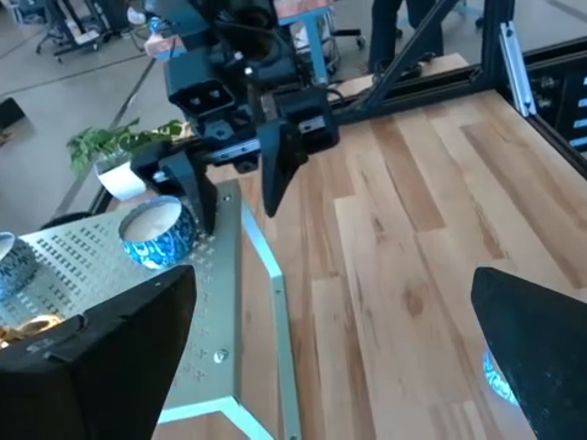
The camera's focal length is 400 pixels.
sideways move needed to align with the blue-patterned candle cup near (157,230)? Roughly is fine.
The arm's lateral step to align the jaws with the blue-patterned candle cup near (157,230) is 5 inches left.

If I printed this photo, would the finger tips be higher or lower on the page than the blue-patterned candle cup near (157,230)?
The finger tips are lower in the photo.

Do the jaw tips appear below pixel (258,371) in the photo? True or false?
False.

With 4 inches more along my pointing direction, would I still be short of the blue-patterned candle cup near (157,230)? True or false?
true

